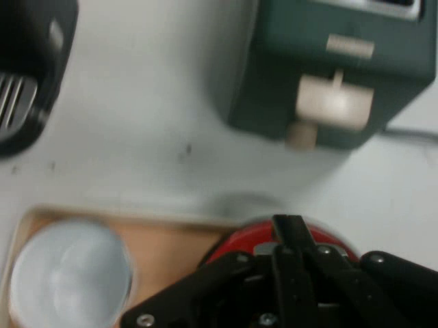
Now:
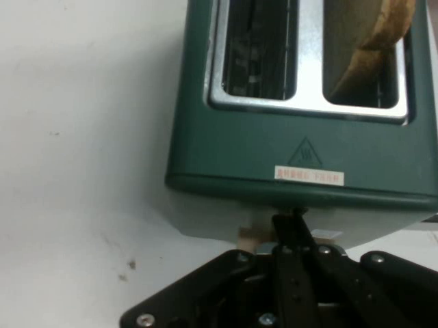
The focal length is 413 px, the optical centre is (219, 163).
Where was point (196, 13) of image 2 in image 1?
out of view
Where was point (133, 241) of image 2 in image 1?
[189, 133]
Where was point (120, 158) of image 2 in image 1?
[180, 70]
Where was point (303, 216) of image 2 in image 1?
[341, 82]
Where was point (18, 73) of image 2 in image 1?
out of view
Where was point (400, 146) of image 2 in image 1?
[414, 30]
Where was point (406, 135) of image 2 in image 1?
[419, 24]
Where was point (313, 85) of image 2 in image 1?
out of view
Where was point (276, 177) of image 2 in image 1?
[327, 45]
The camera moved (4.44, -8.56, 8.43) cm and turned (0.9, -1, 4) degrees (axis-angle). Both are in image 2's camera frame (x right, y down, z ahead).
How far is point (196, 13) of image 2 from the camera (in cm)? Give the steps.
Same point in image 1: out of view, so can't triangulate
Depth ~ 21.5 cm
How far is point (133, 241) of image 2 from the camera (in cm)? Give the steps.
Same point in image 1: (189, 133)
Lens distortion: small
Without the rotation = (189, 133) rotated by (-0.9, 1, -4) degrees = (194, 141)
Disparity in y = 141 - 241 = -100 px
Pixels from centre = 141 - 163 = -22 px
Depth = (focal length * move down - pixels from centre * move ahead) / disparity = (413 * (-8.56) - (-22) * 8.43) / (-100) = (-3535.28 - (-185.46)) / (-100) = -3349.82 / (-100) = 33.5 cm
